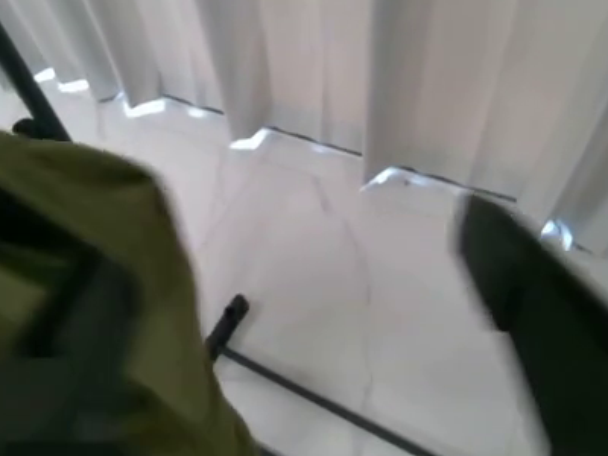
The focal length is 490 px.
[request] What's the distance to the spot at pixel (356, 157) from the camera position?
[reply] 141.8cm
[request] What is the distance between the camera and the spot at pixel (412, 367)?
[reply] 108.6cm
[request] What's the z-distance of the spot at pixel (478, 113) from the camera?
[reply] 112.3cm
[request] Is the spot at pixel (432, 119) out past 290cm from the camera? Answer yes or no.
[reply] no
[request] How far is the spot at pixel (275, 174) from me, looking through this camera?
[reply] 140.7cm
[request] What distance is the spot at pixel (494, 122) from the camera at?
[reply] 112.1cm
